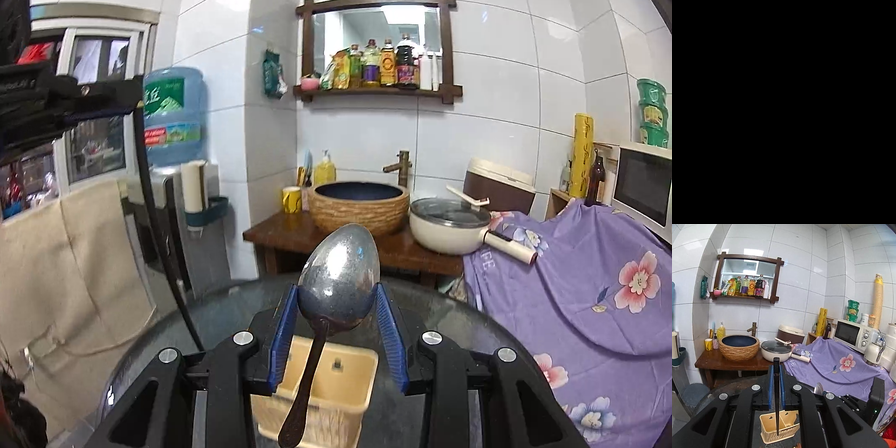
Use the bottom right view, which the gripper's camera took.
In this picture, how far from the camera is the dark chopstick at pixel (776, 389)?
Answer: Approximately 4.5 inches.
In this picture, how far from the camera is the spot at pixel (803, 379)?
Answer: Approximately 33.8 inches.
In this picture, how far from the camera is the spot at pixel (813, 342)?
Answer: Approximately 49.3 inches.
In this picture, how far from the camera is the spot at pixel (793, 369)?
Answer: Approximately 35.7 inches.
